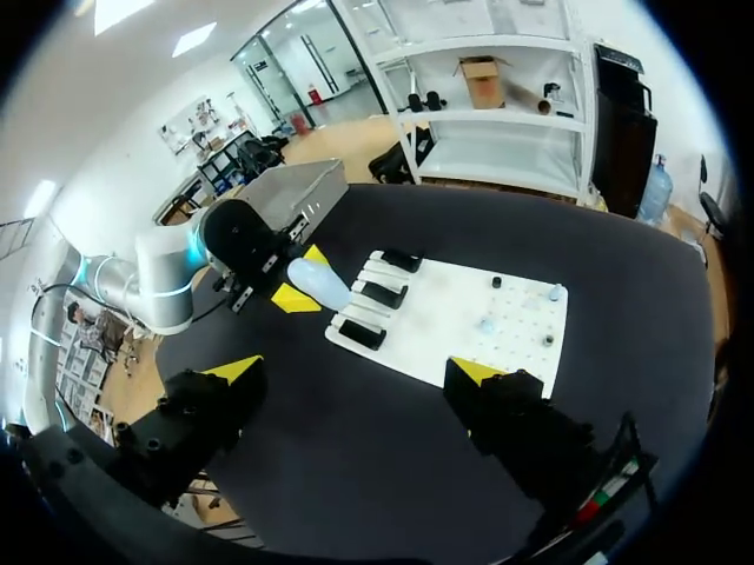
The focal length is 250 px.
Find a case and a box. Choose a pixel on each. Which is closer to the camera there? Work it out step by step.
Case: pixel (316, 280), depth: about 18.9 cm
Box: pixel (276, 188), depth: about 71.9 cm
Depths: 18.9 < 71.9
Closer: case
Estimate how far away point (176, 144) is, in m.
2.70
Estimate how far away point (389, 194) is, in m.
0.49
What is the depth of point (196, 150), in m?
2.99
